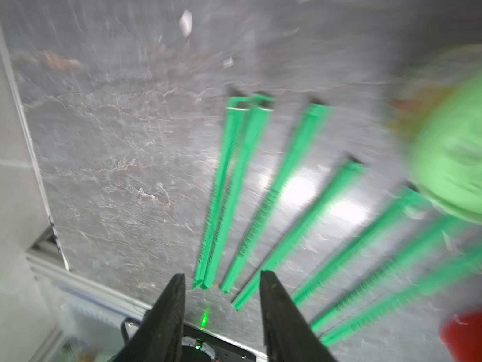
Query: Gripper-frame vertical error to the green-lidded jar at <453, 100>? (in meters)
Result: Up: 0.07 meters
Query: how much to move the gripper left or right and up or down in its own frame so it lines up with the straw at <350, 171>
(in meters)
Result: Right: 0.09 meters and up: 0.02 meters
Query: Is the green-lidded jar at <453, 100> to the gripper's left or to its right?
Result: Right
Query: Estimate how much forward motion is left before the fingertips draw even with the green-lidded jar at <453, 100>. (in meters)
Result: About 0.02 meters
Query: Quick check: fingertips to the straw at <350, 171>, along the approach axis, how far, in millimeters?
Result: About 70 millimeters
